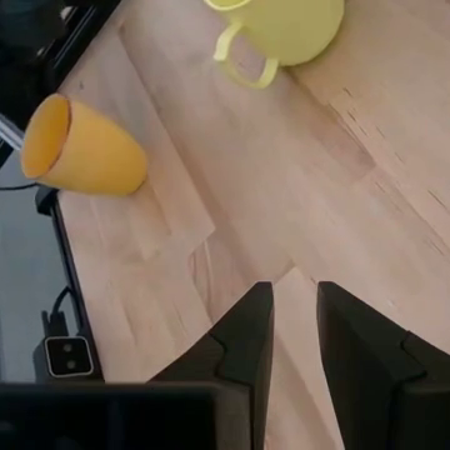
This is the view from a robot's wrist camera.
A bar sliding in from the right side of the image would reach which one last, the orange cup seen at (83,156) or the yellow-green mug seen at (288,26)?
the orange cup
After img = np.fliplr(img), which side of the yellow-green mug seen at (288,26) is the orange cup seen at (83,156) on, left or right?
right
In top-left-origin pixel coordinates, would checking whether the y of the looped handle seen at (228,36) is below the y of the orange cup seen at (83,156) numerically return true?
yes
